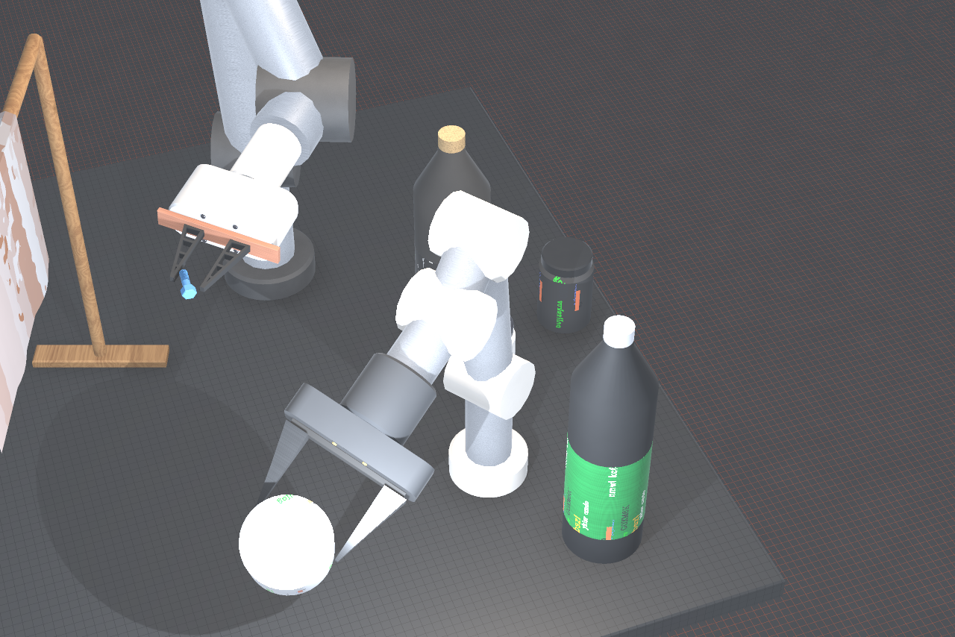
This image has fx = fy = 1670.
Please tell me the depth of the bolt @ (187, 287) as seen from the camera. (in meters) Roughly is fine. 1.6
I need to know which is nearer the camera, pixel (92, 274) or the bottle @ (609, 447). bottle @ (609, 447)
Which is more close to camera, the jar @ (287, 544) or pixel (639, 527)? jar @ (287, 544)
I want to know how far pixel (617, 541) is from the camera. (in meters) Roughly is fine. 1.8
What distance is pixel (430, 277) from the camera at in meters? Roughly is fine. 1.6
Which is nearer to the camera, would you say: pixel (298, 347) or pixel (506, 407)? pixel (506, 407)
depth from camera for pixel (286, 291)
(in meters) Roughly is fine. 2.1
